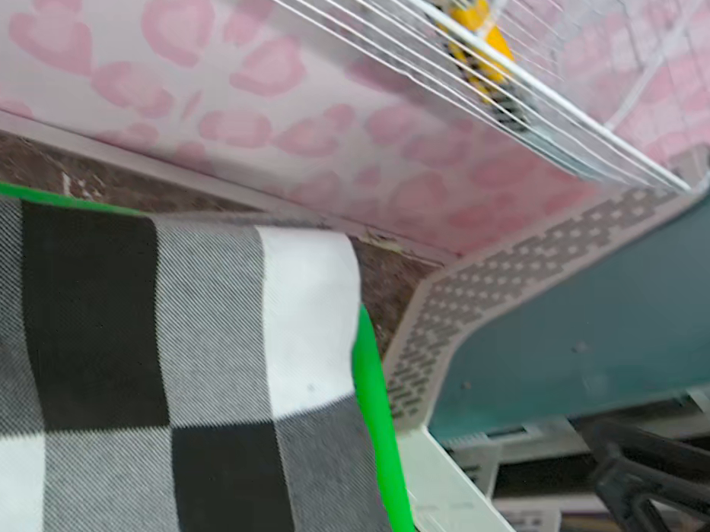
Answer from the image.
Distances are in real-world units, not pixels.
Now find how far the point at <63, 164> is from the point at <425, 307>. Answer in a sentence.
As the crow flies, the point at <425, 307> to the point at <63, 164> is 41.8 centimetres.
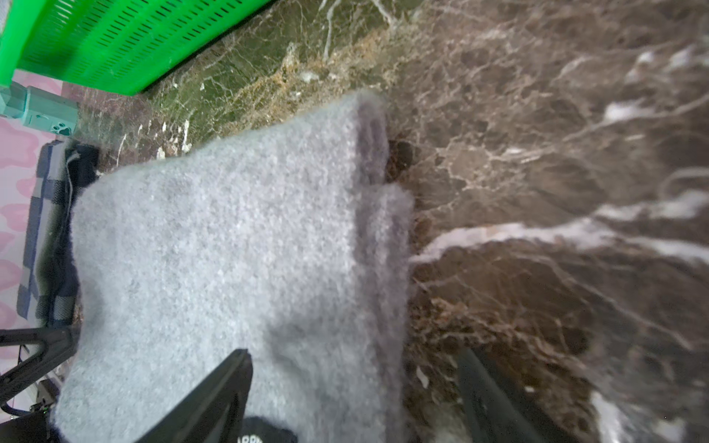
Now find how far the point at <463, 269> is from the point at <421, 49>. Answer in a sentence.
As the crow flies, the point at <421, 49> to the point at <463, 269> is 10.1 centimetres.
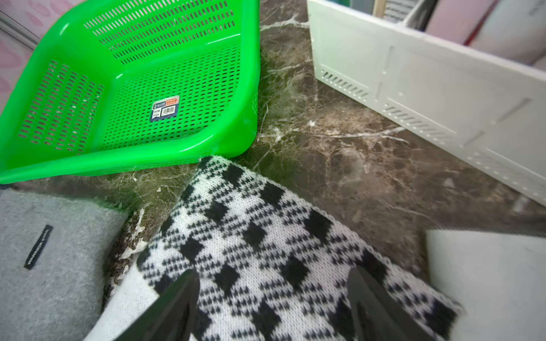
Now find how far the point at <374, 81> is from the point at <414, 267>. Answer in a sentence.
As the crow flies, the point at <414, 267> to the point at <374, 81> is 15.8 centimetres.
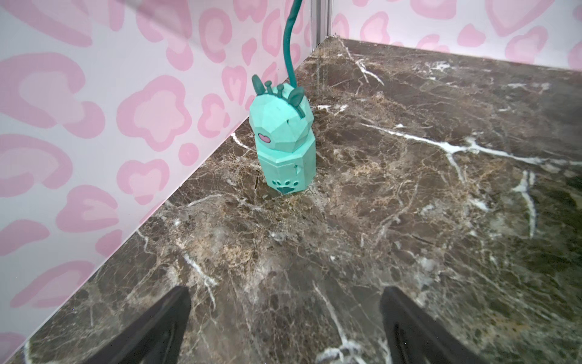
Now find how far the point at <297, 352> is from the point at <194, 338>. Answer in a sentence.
As the crow flies, the point at <194, 338> to the point at <297, 352> is 8.6 centimetres.
